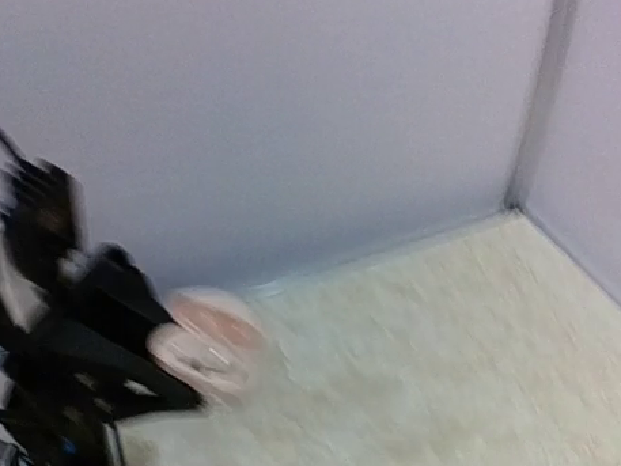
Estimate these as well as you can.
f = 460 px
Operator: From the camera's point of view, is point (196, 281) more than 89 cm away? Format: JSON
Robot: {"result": false}
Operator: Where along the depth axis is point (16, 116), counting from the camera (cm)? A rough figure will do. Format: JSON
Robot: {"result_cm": 41}
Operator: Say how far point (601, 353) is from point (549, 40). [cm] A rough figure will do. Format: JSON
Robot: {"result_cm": 47}
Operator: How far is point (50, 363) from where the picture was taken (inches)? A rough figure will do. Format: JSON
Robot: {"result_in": 8}
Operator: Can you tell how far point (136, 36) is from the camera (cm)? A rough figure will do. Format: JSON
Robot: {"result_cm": 42}
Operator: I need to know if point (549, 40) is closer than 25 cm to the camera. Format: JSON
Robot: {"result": false}
